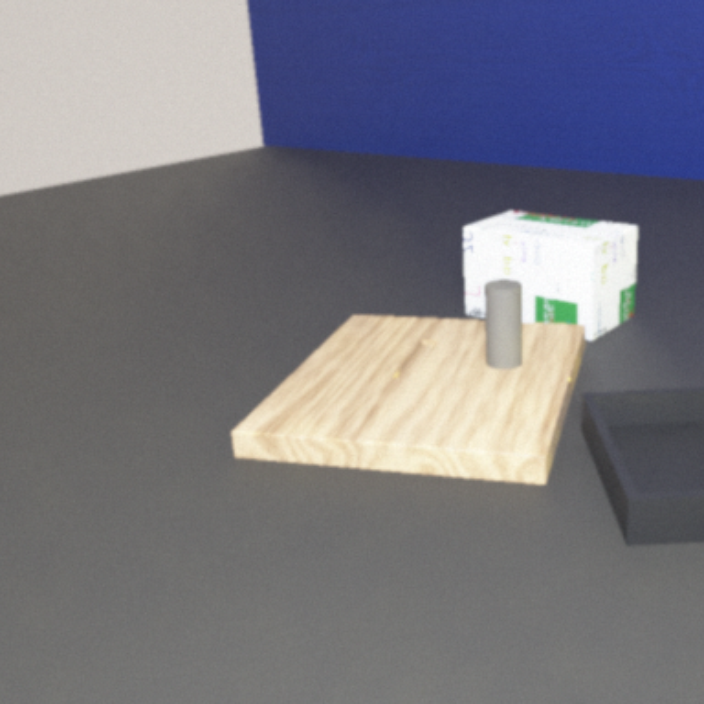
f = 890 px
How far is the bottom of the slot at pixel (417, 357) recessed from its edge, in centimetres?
0.3
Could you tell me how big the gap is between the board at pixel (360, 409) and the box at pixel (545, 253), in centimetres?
0.8
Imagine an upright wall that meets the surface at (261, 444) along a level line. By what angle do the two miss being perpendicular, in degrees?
89
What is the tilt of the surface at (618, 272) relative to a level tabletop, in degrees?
90
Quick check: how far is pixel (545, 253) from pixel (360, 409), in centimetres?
17.1
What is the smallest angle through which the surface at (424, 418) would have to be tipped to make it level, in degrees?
0
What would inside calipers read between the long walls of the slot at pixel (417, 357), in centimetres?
1.1
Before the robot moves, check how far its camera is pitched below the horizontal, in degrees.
21
